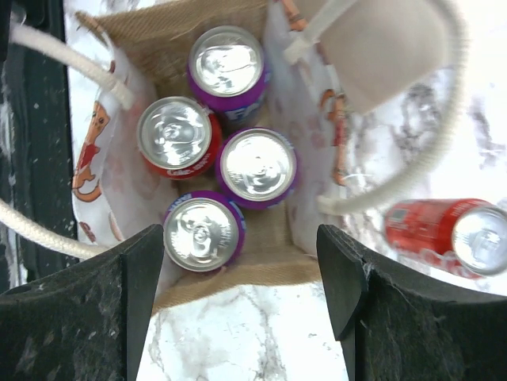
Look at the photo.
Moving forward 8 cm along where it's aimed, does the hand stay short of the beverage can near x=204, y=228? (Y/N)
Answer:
N
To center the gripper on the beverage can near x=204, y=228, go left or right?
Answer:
left
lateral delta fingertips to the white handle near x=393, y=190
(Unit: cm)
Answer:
right by 7.2
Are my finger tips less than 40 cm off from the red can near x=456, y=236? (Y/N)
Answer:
Y
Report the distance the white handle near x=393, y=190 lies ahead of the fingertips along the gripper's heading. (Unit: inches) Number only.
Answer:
0.5
